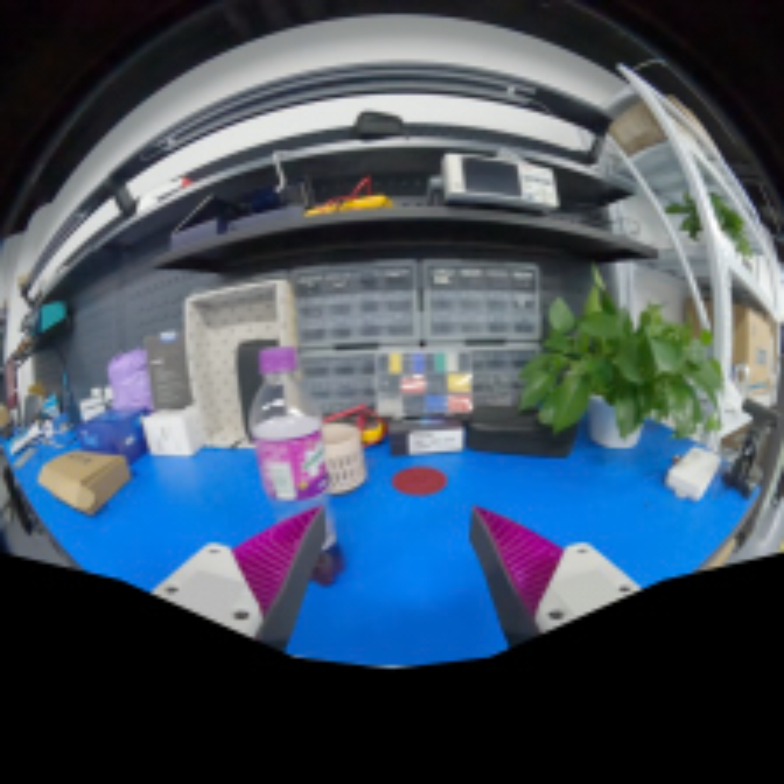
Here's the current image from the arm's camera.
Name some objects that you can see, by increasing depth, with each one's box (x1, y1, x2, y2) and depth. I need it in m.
1. plastic bottle: [248, 346, 343, 584]; 0.222 m
2. beige plastic basket: [322, 424, 368, 494]; 0.425 m
3. red round coaster: [392, 469, 448, 497]; 0.475 m
4. black storage case: [466, 406, 578, 458]; 0.533 m
5. white small box: [144, 406, 206, 455]; 0.547 m
6. beige plastic basket: [186, 280, 298, 448]; 0.627 m

